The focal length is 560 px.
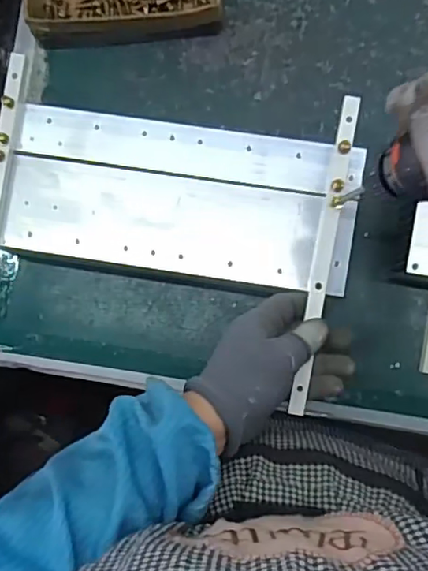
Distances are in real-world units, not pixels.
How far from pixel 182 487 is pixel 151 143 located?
273mm

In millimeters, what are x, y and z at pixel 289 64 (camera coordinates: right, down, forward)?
(67, -199, 526)

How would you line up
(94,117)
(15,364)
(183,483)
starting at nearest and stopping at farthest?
(183,483), (94,117), (15,364)

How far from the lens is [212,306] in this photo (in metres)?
0.506

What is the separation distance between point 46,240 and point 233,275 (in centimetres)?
15.5

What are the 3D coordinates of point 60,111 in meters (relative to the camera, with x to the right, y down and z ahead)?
(-0.128, -0.143, 0.473)

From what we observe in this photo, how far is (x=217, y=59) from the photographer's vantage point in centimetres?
52.8

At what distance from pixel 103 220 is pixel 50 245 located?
1.87 inches

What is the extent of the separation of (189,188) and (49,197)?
11.5 cm

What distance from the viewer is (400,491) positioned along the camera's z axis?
0.382 metres

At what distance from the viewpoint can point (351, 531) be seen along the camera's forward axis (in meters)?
0.294

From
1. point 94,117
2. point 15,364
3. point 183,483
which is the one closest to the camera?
point 183,483

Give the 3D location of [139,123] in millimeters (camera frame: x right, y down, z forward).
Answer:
(-62, -132, 470)

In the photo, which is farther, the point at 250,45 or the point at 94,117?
the point at 250,45

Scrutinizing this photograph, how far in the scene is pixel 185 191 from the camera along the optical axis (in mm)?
463

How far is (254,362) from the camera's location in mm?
388

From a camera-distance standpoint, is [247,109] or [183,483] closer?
[183,483]

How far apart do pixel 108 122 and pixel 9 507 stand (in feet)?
0.997

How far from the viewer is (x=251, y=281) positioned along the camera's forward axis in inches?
17.77

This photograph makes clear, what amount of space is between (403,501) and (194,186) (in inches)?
11.13

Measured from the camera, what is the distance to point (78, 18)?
0.513 meters

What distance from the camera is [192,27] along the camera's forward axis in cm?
51.1
